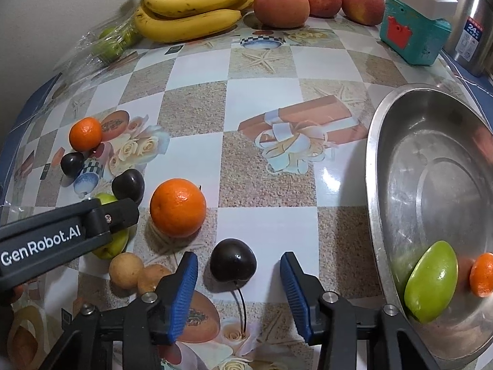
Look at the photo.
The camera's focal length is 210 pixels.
Q1. To slide the small orange at pixel [86, 133] away from the centre of the photo, which side of it should I push, left or right?
A1. right

Q2. Is the small orange at pixel [86, 133] neither left of the centre nor in the exact middle of the photo?
A2. no

